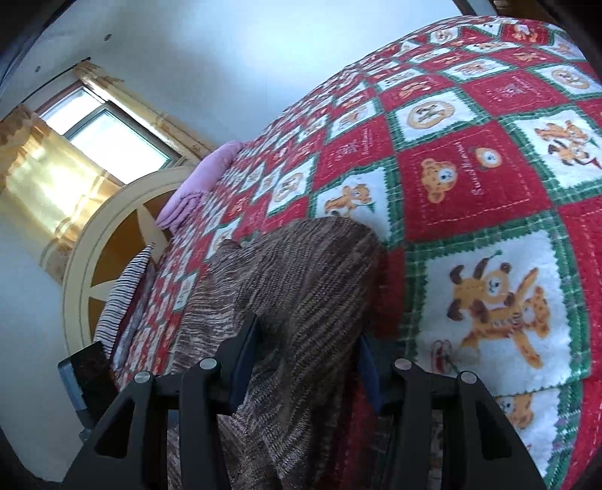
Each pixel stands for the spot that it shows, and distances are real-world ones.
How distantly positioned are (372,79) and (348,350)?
0.50 m

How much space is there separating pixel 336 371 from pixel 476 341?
63mm

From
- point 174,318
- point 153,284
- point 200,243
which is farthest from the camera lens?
point 153,284

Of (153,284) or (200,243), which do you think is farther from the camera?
(153,284)

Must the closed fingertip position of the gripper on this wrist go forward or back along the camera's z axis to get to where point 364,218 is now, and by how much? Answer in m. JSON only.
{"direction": "forward", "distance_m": 0.032}

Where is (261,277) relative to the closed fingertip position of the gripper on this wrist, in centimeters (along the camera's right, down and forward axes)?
(-2.8, -2.5, 1.8)

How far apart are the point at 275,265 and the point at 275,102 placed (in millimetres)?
2110

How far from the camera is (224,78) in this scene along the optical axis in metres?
1.53

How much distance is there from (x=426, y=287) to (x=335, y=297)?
0.05 meters

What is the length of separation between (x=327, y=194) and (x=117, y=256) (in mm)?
1379

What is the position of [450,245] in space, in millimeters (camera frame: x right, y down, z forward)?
(79, -8, 106)

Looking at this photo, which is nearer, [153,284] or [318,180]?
[318,180]

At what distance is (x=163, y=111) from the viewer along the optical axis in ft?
4.43

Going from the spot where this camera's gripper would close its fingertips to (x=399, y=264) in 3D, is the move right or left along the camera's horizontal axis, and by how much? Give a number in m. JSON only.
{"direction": "right", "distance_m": 0.053}

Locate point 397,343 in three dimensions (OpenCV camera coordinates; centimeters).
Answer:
(4.5, 4.0, 10.0)

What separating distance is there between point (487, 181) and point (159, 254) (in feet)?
5.00

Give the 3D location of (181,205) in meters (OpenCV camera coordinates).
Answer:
(-0.627, -0.278, 1.052)

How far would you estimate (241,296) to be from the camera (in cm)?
14.9

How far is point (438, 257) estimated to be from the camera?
0.11 metres

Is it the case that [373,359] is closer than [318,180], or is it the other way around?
[373,359]

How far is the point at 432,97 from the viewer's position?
17.4 cm

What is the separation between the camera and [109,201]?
1.03m

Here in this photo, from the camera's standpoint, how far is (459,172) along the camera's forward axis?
11.8 cm

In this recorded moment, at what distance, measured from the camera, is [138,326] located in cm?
76.1

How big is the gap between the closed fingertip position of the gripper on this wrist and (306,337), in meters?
0.03

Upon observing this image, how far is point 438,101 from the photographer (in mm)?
166

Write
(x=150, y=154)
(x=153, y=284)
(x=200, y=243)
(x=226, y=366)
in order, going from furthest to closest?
1. (x=150, y=154)
2. (x=153, y=284)
3. (x=200, y=243)
4. (x=226, y=366)
